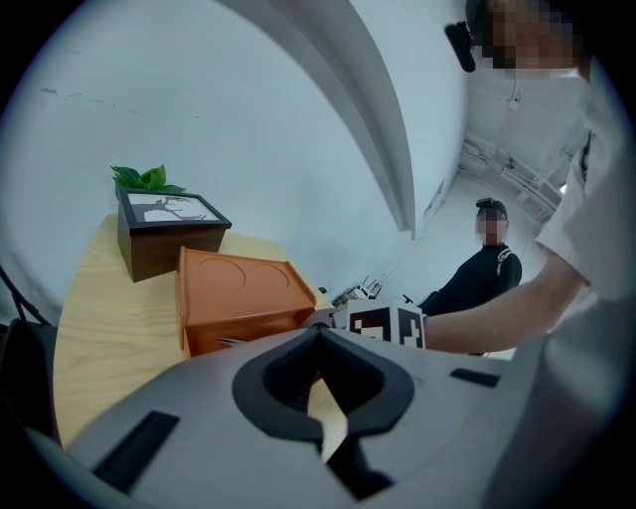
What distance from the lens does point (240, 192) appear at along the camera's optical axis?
1.453 feet

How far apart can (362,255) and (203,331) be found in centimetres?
152.1

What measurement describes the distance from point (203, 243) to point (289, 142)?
16.42 inches

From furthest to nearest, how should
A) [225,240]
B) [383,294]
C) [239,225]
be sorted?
[383,294]
[239,225]
[225,240]

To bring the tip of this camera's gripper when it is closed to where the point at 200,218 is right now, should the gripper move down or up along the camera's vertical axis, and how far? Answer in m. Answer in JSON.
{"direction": "up", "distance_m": 0.129}

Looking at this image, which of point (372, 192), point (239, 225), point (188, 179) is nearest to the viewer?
point (188, 179)

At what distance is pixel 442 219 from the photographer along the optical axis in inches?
88.25

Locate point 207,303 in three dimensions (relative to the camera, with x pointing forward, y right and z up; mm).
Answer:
(174, -153, -68)

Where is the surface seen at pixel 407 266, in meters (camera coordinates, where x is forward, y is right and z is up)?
(2.425, 1.584, -0.219)

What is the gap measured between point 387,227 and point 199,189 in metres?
1.62

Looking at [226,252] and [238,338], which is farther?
[226,252]

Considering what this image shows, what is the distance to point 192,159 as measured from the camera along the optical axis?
0.29 m

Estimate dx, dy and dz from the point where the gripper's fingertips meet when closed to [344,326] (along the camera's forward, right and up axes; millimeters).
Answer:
(53, 22, -30)

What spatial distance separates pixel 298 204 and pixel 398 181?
884 millimetres

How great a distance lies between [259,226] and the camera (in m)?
0.57

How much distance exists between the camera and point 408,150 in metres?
0.62

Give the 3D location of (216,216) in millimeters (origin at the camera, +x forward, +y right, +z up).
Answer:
(304, -238, 89)

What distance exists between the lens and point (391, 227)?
1.62 meters

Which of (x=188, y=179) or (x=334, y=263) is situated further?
(x=334, y=263)

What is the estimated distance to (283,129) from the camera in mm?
393

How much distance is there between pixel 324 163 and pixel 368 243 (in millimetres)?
1022

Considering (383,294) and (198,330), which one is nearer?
(198,330)

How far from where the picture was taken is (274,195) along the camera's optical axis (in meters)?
0.53

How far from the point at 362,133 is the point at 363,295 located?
67.81 inches

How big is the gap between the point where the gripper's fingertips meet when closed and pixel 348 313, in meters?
0.06

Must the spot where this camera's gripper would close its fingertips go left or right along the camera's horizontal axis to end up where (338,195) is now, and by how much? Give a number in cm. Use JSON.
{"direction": "right", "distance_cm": 9.7}

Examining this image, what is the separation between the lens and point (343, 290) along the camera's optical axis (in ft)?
6.13
